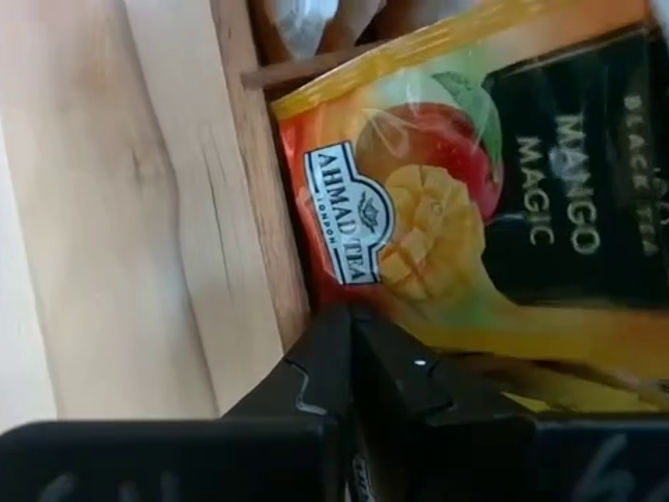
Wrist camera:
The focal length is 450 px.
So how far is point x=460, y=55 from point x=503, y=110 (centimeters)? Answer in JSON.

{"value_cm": 1.4}

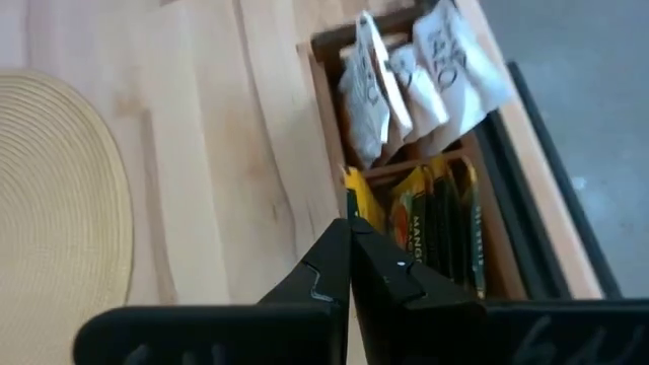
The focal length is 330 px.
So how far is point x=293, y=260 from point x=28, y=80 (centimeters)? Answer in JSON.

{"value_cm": 30.2}

